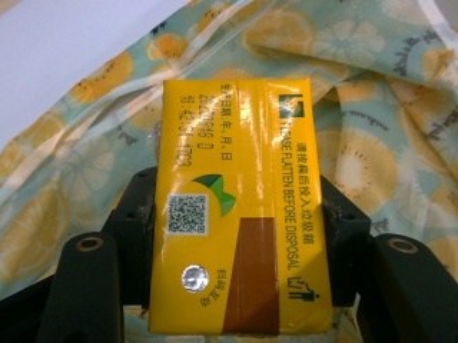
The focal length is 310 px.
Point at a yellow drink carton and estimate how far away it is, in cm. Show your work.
Position in the image: (241, 207)
Endpoints: (156, 206), (321, 206)
Span in pixels = 321 − 156 = 165 px
Physical span ≈ 4.2 cm
Distance from the camera = focal length × physical span / span in pixels = 310 × 4.2 / 165 = 7.9 cm
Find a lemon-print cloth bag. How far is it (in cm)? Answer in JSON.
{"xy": [397, 143], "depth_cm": 15.2}
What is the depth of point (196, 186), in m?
0.08
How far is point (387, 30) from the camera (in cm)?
16.6
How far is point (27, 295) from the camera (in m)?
0.06
